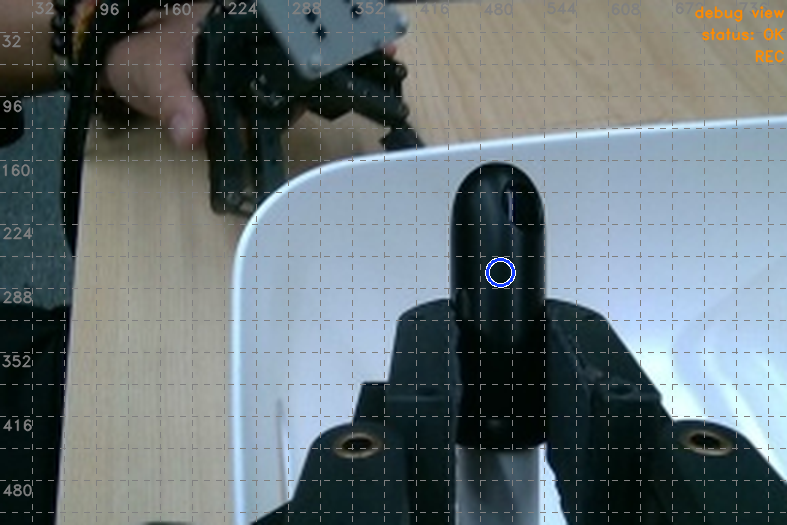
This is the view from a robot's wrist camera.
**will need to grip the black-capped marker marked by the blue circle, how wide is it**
16 mm

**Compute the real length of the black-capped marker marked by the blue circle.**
48 mm

